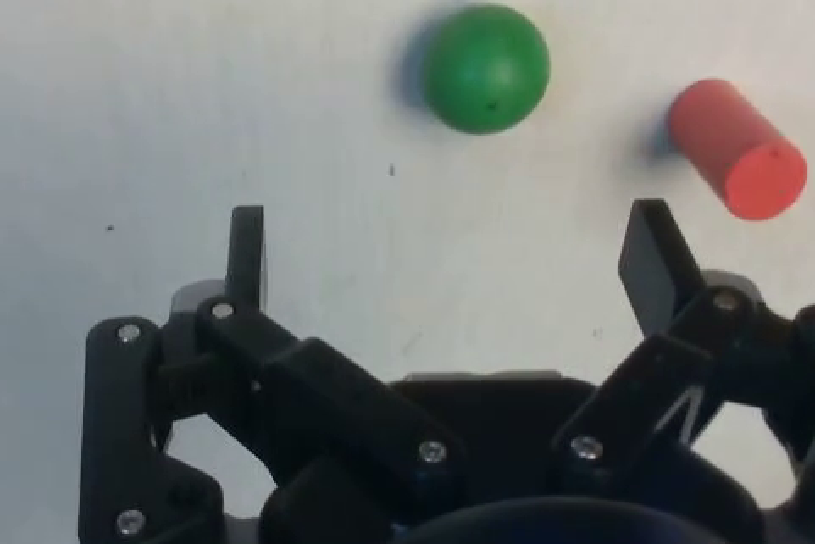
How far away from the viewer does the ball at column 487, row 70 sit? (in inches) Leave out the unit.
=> 13.5
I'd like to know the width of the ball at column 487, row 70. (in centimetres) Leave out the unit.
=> 4.3
